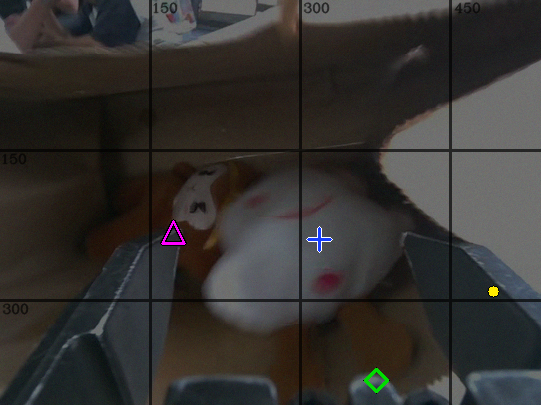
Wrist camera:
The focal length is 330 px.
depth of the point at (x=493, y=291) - 68 millimetres
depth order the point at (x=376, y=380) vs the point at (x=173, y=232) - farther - The point at (x=173, y=232)
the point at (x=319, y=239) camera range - 147 millimetres
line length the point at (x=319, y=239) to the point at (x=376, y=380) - 88 millimetres
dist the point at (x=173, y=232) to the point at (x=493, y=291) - 85 millimetres
